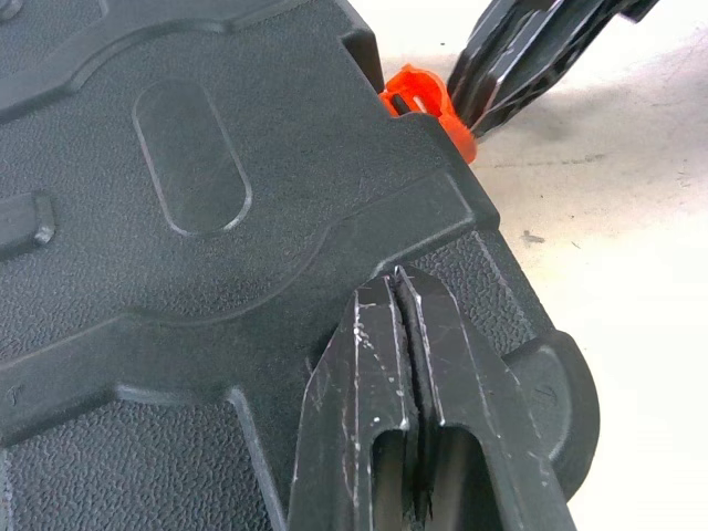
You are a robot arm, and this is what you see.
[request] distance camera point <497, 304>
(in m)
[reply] Approx. 0.092 m
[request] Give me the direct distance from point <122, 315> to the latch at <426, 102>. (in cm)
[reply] Approx. 10.8 cm
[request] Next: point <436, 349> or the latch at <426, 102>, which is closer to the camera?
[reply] Point <436, 349>
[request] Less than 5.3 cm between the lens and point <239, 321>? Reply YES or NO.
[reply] NO
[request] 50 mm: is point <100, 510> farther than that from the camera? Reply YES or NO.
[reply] YES
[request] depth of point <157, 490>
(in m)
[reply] Approx. 0.079 m
